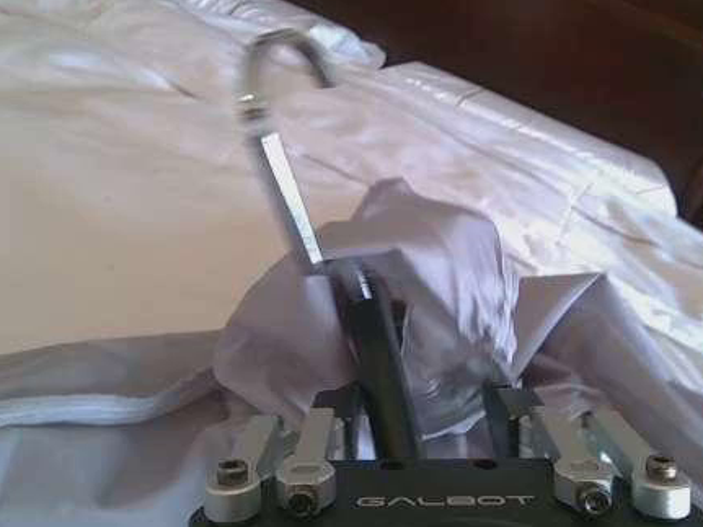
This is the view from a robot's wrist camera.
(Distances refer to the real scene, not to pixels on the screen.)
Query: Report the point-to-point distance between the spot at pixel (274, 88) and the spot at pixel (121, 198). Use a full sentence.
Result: The spot at pixel (121, 198) lies at a distance from the spot at pixel (274, 88) of about 15.9 inches.
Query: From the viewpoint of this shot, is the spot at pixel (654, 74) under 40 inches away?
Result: no
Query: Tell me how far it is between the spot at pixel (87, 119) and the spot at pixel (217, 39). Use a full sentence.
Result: The segment joining the spot at pixel (87, 119) and the spot at pixel (217, 39) has a length of 14.5 inches.
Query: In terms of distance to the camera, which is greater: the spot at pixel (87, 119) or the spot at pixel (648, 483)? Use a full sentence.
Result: Depth comparison of the spot at pixel (87, 119) and the spot at pixel (648, 483): the farther is the spot at pixel (87, 119).
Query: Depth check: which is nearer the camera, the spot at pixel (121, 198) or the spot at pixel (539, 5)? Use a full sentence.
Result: In this photo, of the spot at pixel (121, 198) and the spot at pixel (539, 5), the one closer to the camera is the spot at pixel (121, 198).
